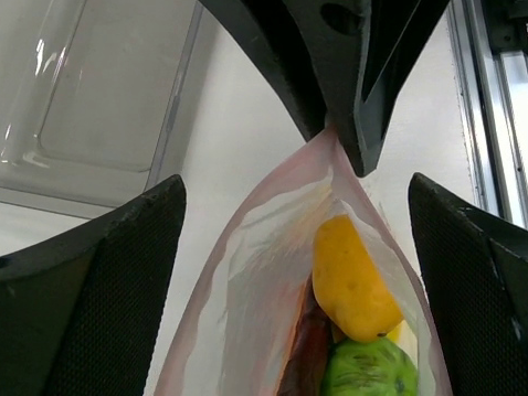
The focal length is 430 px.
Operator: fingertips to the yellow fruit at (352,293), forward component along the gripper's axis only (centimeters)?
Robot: Looks like 1.9 cm.
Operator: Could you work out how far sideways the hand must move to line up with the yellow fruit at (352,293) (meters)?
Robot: Probably 0.037 m to the right.
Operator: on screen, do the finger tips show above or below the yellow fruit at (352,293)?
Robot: In the image, the finger tips are above the yellow fruit at (352,293).
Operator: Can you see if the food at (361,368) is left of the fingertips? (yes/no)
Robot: No
